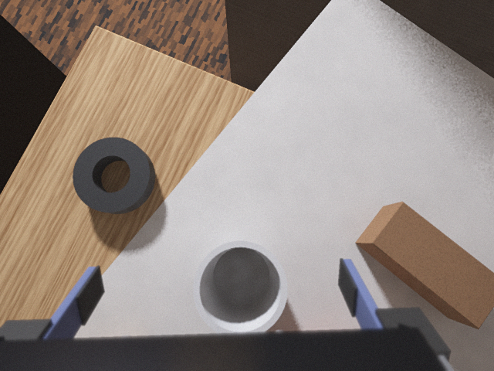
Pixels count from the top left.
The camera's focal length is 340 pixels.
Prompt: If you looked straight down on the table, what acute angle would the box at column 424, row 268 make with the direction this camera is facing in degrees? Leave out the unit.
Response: 54

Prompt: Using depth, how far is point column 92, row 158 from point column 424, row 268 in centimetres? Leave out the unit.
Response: 28.1

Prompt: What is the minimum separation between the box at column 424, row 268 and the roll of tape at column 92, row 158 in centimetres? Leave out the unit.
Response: 18.5

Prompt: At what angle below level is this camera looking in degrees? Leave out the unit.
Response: 81

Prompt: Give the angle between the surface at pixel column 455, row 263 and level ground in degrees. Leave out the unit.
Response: 0

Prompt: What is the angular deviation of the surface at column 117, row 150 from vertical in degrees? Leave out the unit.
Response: 90

